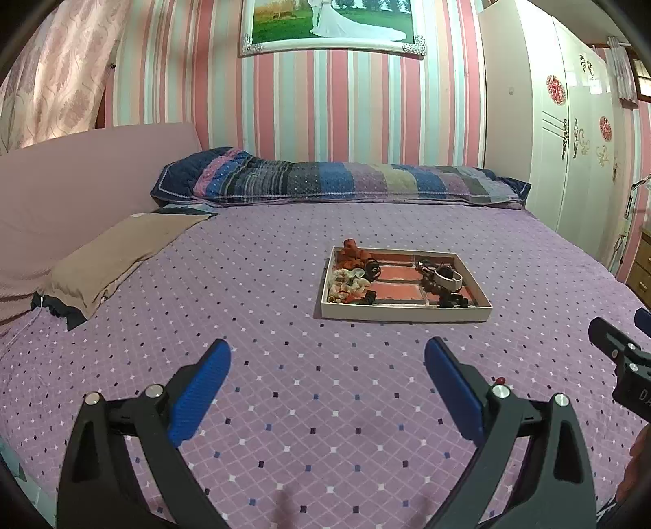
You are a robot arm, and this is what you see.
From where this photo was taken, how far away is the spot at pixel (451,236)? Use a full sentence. The spot at pixel (451,236) appears at a camera distance of 77.4 cm.
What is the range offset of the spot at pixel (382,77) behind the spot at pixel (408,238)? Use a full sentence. Behind the spot at pixel (408,238), at a greater camera distance, sits the spot at pixel (382,77), by 60.7 cm.
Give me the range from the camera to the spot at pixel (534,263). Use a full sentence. Looking through the camera, the spot at pixel (534,263) is about 60.7 cm away.
